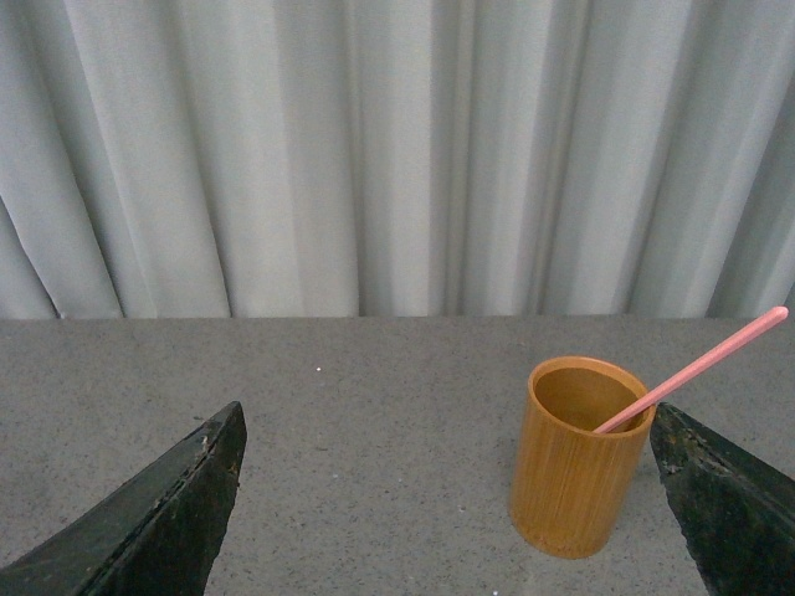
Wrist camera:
What's the sideways correction so the jaws line up with the round orange-brown wooden holder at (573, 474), in m? Just the number. Count right as positive.
0.108
right of the claw: the thin pink plastic chopstick? True or false?
True
Camera-to-thin pink plastic chopstick range, in m? Just the number.
0.308
In the wrist cam, what up/down offset separates the end effector's pointing axis from the round orange-brown wooden holder, in m? Just the number. Use signs: + is up.
-0.192
Give the along-axis distance from the fingertip plane to the round orange-brown wooden holder. I need it in m. Just the number.
0.150
